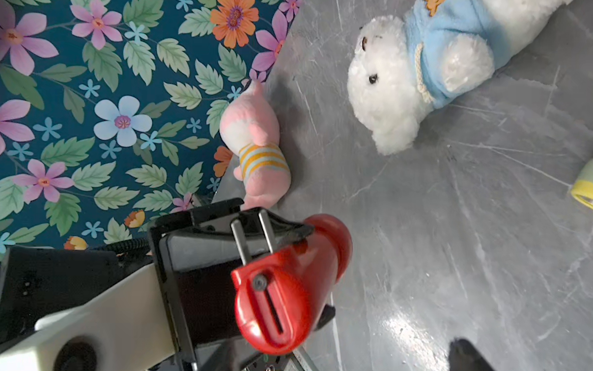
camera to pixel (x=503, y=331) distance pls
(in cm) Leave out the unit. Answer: 28.7
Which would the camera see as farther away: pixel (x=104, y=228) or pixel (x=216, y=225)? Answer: pixel (x=104, y=228)
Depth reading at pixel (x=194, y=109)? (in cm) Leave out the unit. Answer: 66.2
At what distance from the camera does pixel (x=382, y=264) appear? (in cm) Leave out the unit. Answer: 39.0
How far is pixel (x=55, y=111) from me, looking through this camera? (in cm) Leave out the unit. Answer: 54.9
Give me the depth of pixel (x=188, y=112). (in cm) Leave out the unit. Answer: 65.7
